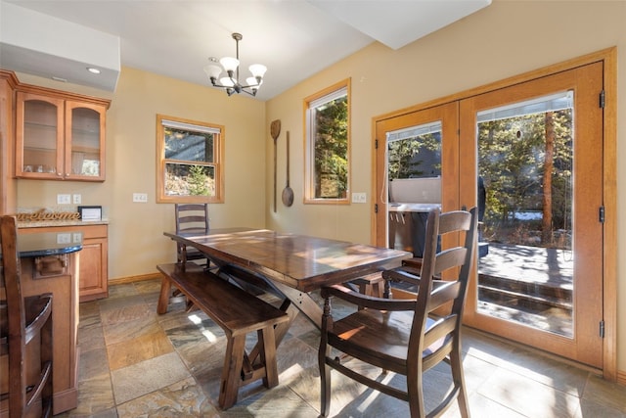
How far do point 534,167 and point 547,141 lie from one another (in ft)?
0.67

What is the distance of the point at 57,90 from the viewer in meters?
3.04

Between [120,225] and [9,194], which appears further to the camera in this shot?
[120,225]

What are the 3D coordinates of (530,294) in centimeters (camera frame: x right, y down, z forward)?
(173, 67, 219)

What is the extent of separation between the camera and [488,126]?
7.63 ft

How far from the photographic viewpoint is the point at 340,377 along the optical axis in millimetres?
1767

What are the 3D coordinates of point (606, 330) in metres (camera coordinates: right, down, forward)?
(1.86, 0.77, 1.75)

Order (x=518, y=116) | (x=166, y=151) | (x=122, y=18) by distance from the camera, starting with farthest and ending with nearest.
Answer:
(x=166, y=151) → (x=122, y=18) → (x=518, y=116)

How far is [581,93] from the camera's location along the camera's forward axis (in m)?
1.83

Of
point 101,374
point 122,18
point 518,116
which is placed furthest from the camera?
point 122,18

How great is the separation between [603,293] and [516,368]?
2.39 feet

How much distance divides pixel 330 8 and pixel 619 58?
1.95 m

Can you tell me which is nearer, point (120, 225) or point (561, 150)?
point (561, 150)

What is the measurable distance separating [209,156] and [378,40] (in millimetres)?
3031

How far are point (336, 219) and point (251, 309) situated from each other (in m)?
2.15

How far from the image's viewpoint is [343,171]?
3701 millimetres

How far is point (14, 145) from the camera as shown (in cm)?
289

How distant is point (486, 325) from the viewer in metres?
2.31

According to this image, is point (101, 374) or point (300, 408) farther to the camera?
point (101, 374)

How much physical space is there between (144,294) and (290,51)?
3409 millimetres

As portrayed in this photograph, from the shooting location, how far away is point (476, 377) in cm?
177

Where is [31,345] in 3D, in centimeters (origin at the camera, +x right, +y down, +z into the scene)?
(-138, 67, 136)

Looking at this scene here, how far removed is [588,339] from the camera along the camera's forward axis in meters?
1.82
